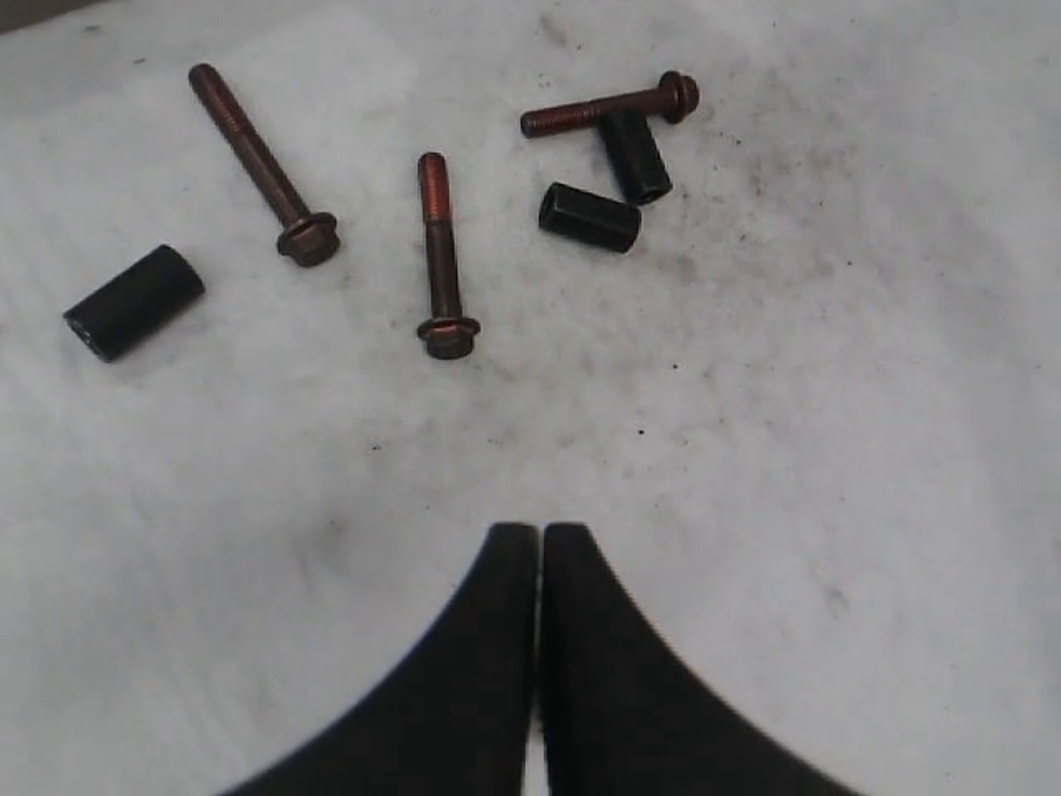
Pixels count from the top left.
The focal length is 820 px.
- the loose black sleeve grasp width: 0.7 inches.
